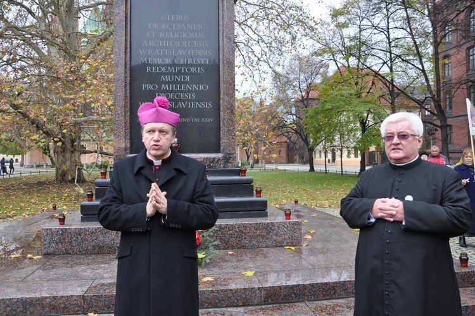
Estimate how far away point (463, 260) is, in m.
4.656
